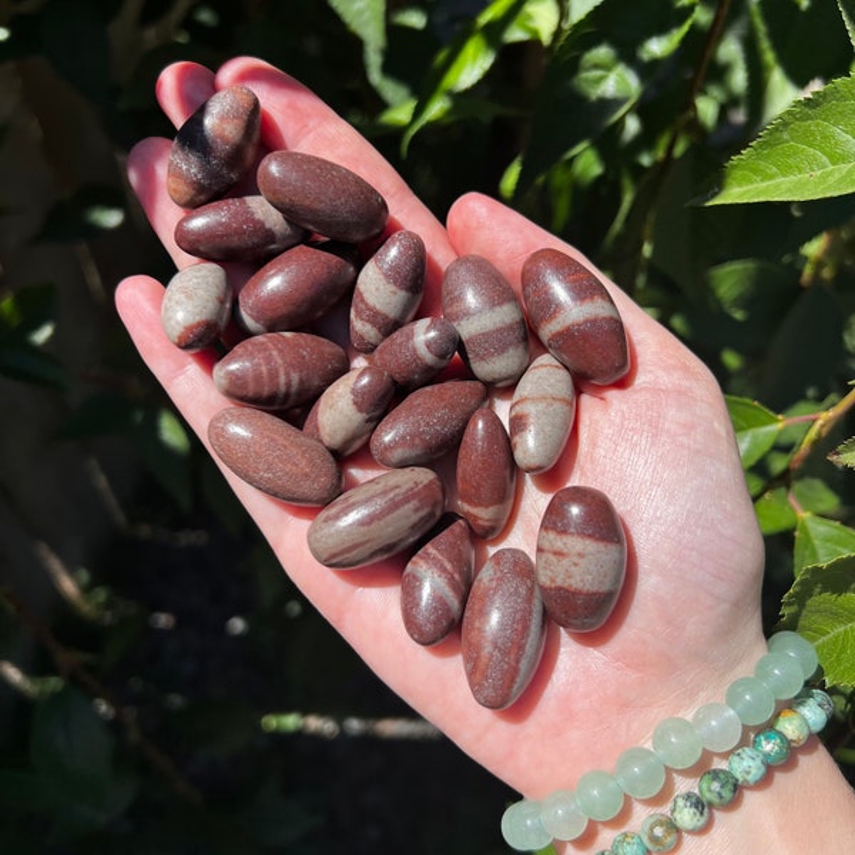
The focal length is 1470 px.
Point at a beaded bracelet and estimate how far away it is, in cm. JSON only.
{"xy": [684, 754], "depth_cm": 27.2}
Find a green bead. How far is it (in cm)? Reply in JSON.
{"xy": [795, 650], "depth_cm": 26.4}
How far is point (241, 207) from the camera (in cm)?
30.8
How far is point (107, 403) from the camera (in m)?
0.324
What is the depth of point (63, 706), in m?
0.310
